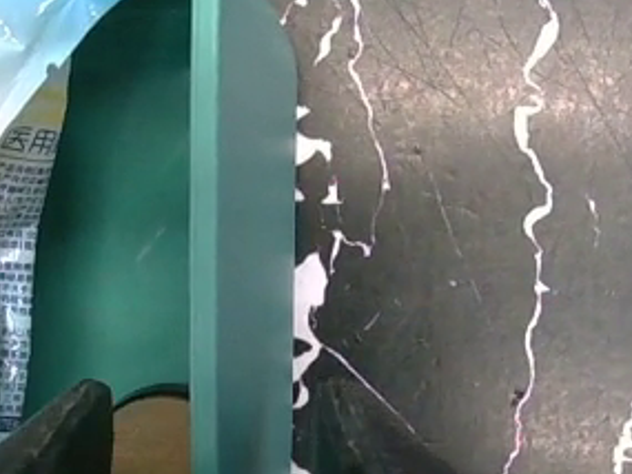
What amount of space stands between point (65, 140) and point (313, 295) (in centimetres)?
7.4

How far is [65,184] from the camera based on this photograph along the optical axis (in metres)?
0.220

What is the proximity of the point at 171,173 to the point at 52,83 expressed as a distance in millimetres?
61

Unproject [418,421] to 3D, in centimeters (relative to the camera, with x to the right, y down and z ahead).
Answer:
(2.5, 4.6, 21.8)

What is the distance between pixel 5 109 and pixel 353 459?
0.280ft

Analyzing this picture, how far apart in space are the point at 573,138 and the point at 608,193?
1.5cm

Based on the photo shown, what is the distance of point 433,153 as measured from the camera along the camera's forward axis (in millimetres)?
213

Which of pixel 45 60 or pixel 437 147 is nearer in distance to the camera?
pixel 45 60

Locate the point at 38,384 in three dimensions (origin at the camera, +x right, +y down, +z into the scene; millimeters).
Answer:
(-73, 39, 224)

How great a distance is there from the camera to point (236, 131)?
0.106 metres

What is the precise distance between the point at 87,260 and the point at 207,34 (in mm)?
143

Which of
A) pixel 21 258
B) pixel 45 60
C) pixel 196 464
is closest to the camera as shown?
pixel 196 464

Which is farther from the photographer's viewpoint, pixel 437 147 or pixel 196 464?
pixel 437 147

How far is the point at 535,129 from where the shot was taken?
0.211m

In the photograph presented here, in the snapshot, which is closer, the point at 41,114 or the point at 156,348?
the point at 41,114

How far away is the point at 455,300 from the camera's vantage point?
0.706 feet

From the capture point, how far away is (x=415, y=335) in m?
0.217

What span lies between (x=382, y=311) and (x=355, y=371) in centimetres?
1.7

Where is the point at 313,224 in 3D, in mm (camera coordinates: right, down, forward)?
(-1, -3, 215)

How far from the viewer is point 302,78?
214 mm

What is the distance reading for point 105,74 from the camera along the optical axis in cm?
21.7

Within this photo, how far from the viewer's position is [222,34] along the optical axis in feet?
0.302

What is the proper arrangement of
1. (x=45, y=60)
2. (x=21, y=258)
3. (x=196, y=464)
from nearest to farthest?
(x=196, y=464)
(x=45, y=60)
(x=21, y=258)
